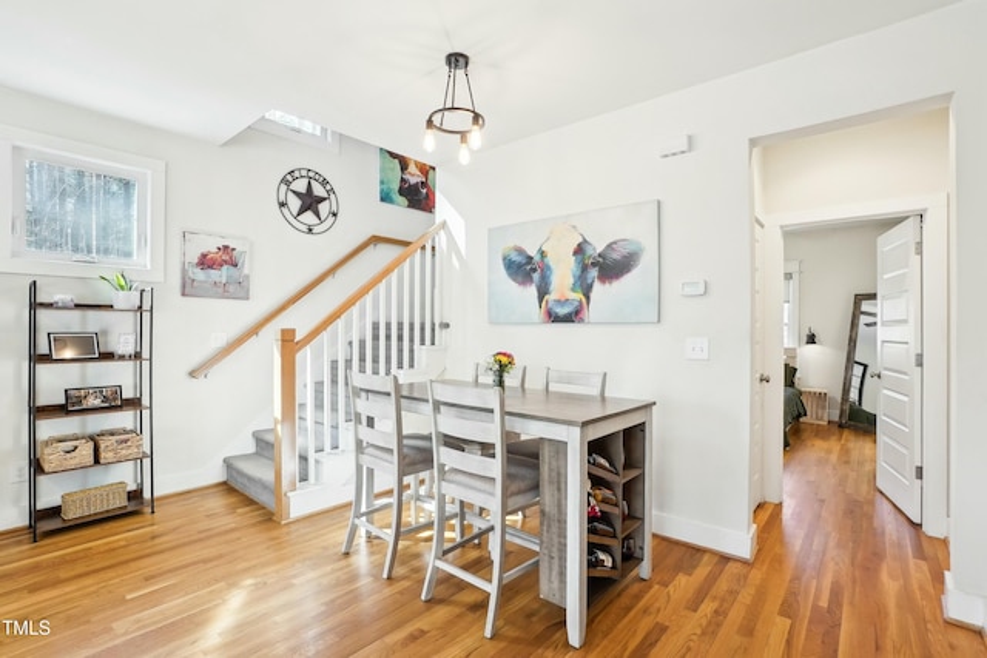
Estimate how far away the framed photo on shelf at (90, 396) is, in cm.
304.9
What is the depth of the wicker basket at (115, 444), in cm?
306.4
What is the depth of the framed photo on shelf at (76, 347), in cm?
299.8
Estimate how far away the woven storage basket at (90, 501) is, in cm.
299.0
